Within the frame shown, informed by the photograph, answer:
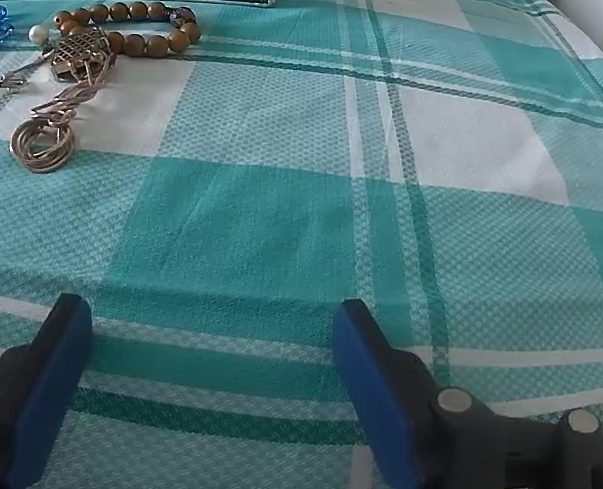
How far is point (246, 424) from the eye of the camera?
10.9 cm

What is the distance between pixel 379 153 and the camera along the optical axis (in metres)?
0.187

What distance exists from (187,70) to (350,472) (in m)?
0.183

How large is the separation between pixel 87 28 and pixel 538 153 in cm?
23.7

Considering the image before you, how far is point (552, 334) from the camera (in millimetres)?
140

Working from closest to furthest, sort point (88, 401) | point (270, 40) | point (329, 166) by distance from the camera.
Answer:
point (88, 401) < point (329, 166) < point (270, 40)

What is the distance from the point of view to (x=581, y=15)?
6.516 feet

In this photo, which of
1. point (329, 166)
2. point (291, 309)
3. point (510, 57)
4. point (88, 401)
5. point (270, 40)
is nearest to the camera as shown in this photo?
point (88, 401)

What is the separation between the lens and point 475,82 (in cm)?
24.3

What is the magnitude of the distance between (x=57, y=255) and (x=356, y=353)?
92mm

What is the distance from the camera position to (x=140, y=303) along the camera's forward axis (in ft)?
0.409

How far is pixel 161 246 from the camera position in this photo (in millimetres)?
139

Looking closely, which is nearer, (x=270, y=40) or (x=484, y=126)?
(x=484, y=126)

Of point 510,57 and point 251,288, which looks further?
point 510,57

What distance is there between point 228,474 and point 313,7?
271 mm

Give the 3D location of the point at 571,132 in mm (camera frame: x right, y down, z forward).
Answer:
(153, -55, 227)

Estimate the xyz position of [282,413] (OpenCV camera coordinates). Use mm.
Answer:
(-3, 42, 113)

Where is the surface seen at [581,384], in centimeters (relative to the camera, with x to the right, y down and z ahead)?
(9.2, 4.7, 12.8)

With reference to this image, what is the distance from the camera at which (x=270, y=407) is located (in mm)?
113

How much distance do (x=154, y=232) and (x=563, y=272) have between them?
0.481ft

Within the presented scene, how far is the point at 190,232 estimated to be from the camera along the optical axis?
14.4cm

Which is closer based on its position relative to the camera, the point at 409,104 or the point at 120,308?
the point at 120,308

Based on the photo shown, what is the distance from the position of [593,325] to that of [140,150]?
180 mm
